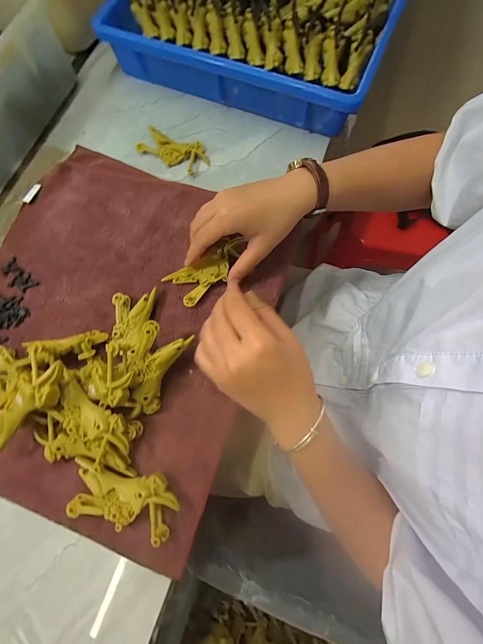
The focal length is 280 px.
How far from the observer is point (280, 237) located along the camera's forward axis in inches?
11.03

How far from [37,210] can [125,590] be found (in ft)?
1.40

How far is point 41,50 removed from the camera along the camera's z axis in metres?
0.34

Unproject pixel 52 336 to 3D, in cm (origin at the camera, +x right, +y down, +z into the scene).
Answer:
(-21.0, 1.7, 30.8)

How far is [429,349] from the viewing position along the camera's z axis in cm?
20.8

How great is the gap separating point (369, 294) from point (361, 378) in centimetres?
15.0

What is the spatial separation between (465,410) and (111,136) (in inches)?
20.00

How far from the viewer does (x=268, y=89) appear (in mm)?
343

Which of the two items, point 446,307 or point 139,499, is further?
point 139,499

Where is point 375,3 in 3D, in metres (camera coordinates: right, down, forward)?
(0.169, -0.401, 0.349)

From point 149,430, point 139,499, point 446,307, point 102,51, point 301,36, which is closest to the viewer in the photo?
point 446,307

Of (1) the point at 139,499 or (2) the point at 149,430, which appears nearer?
(1) the point at 139,499

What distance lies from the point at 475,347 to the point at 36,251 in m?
0.44

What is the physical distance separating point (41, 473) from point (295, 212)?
357mm

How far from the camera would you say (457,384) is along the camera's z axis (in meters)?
0.18

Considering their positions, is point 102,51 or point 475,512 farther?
point 102,51

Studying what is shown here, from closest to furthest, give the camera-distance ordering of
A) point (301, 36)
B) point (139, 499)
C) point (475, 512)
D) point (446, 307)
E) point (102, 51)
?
point (475, 512)
point (446, 307)
point (139, 499)
point (301, 36)
point (102, 51)

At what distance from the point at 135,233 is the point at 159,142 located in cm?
13.6

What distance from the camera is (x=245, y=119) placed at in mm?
394

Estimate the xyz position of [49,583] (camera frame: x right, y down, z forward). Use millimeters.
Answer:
(-177, 241, 255)

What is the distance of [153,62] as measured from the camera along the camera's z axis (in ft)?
1.22

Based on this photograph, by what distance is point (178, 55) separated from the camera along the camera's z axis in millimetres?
347

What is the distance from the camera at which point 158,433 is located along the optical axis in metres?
0.28
